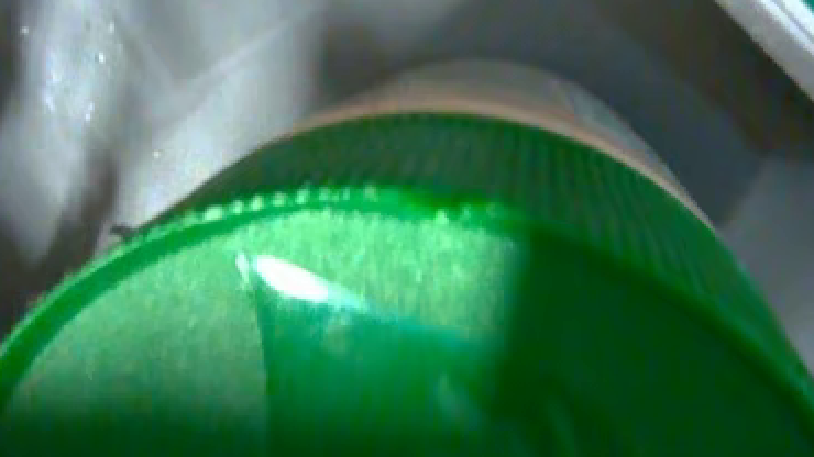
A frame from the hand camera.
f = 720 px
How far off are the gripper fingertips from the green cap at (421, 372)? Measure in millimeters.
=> 47 mm
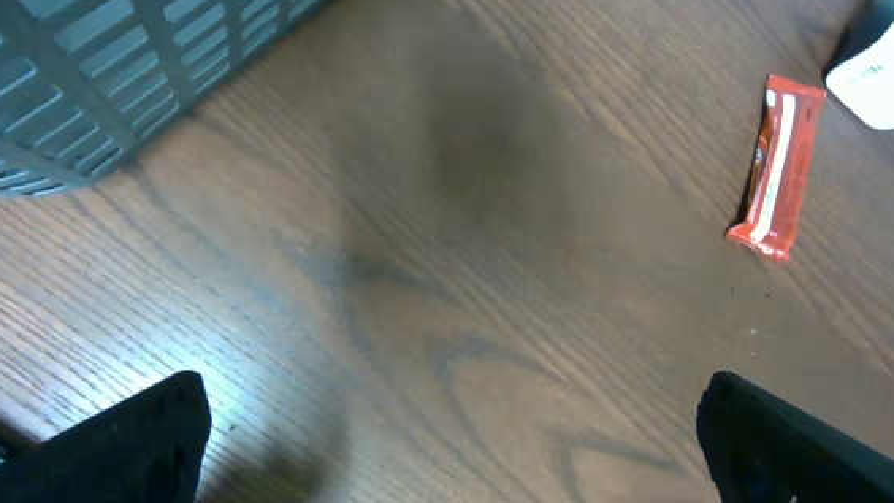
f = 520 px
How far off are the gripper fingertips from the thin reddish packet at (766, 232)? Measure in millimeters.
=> 435 mm
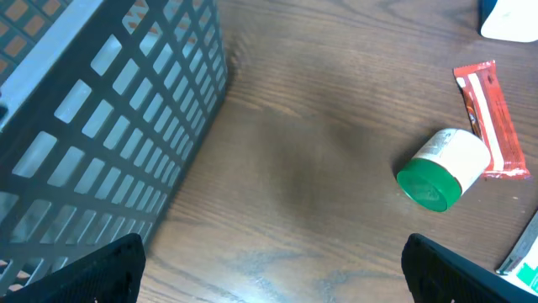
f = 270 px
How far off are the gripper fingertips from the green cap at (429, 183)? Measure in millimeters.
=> 268 mm
